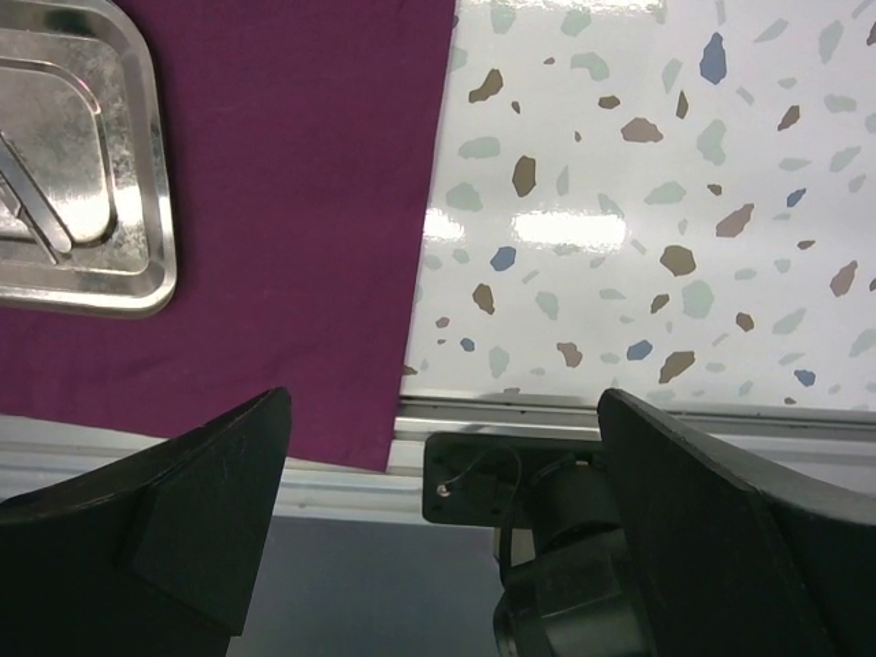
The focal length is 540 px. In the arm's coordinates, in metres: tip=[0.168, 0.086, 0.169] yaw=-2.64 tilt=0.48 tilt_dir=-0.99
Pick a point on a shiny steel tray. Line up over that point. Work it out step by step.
Shiny steel tray: pixel (86, 232)
Spot straight below the gripper: (459, 256)
Error right in the image ≈ -0.206 m
Error up in the image ≈ 0.015 m
Image right, in the arm's axes = (cos(yaw), sin(yaw)) = (cos(-2.64), sin(-2.64)) = (-0.877, -0.481)
Image up, in the arm's axes = (-sin(yaw), cos(yaw)) = (0.481, -0.877)
Move = error right × image right + error up × image up = -0.206 × (-0.877, -0.481) + 0.015 × (0.481, -0.877) = (0.188, 0.086) m
New position = tip + move = (0.168, 0.086) + (0.188, 0.086) = (0.356, 0.172) m
Distance to move = √(0.188² + 0.086²) = 0.207 m
Already lined up (within 0.02 m)? 0.207 ≥ 0.02, so no
